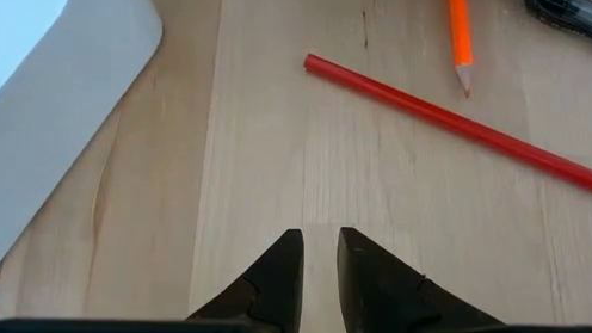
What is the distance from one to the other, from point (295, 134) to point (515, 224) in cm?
9.7

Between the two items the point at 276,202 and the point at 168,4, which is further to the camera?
the point at 168,4

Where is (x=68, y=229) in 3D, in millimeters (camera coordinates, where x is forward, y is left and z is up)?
(176, 106, -30)

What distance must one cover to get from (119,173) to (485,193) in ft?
0.53

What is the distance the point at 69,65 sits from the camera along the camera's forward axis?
15.8cm

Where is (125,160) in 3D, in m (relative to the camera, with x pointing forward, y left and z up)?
(0.184, 0.082, 0.003)

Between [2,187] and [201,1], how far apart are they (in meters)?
0.13

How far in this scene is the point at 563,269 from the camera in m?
0.14

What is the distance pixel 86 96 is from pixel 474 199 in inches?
6.86

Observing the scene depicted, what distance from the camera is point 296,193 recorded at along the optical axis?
16.7 cm

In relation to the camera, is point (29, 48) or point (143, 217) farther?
point (143, 217)

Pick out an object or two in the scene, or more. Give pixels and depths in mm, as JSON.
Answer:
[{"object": "red pencil", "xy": [474, 133], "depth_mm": 162}]

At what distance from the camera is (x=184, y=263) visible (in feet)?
0.54

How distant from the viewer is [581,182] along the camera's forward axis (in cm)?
15.2

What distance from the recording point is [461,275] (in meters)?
0.15

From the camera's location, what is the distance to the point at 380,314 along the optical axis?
0.07 metres

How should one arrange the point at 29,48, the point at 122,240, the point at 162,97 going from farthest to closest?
the point at 162,97, the point at 122,240, the point at 29,48

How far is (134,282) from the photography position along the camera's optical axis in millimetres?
164
